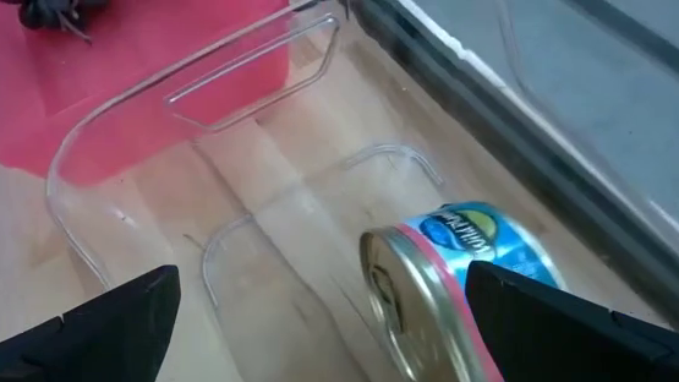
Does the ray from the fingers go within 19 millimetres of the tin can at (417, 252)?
No
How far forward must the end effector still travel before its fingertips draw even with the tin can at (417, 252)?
Around 31 millimetres
